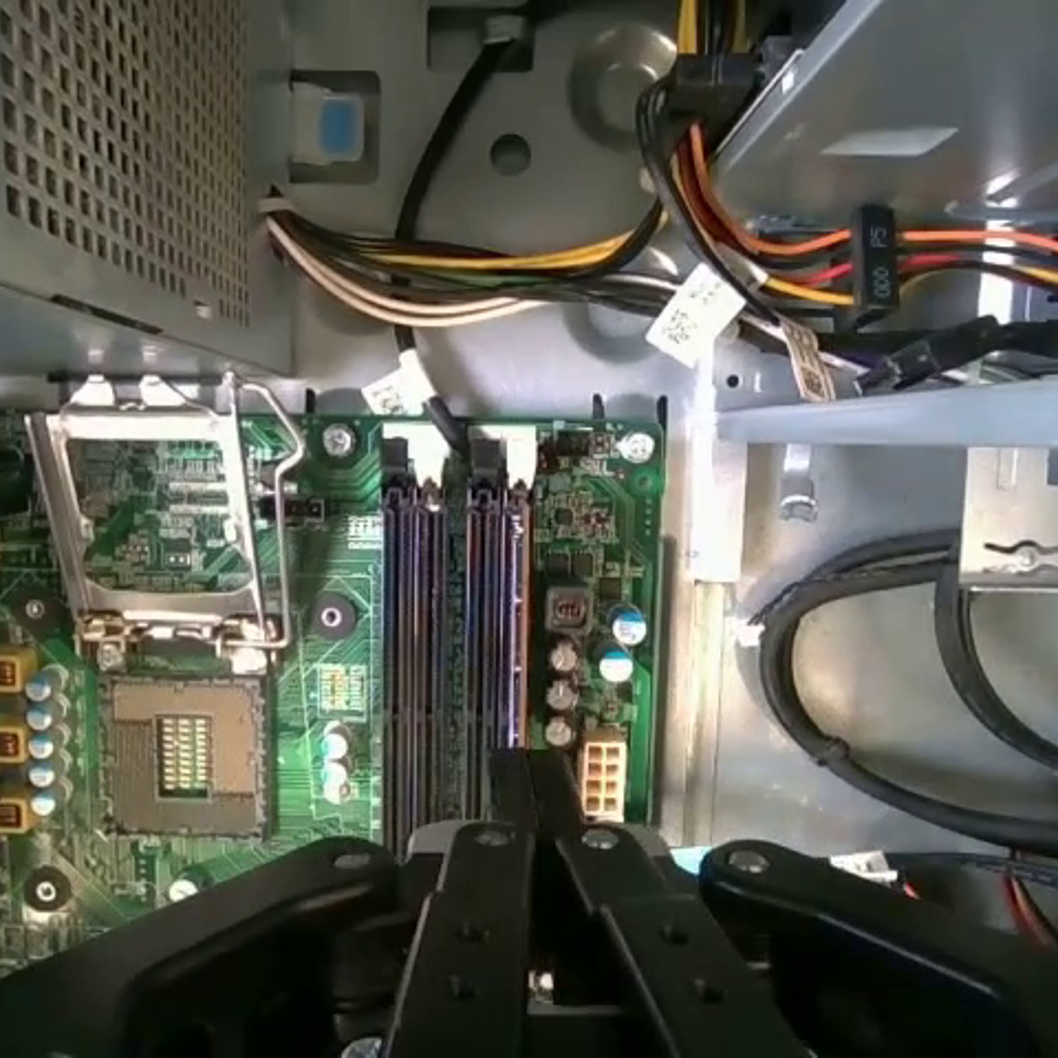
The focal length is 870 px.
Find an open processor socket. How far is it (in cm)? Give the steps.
Location: (190, 752)
Edge pixels: (111, 758), (265, 758)
Apparent size = 265 − 111 = 154 px
Actual size ≈ 3.9 cm
Depth = focal length × actual size ÷ apparent size = 870 × 3.9 ÷ 154 = 22.0 cm
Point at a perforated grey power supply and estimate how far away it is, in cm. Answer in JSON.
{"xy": [71, 155], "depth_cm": 9.9}
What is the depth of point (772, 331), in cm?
20.0
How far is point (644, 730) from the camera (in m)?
0.218
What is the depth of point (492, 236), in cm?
21.2
